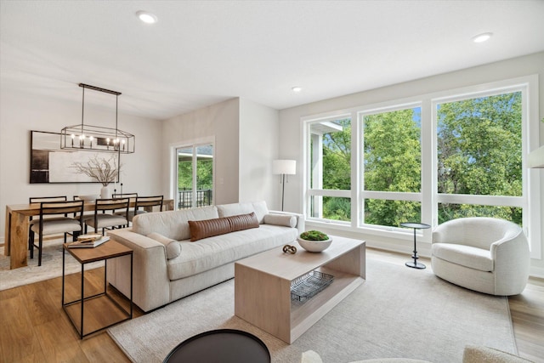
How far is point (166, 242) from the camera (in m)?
2.369
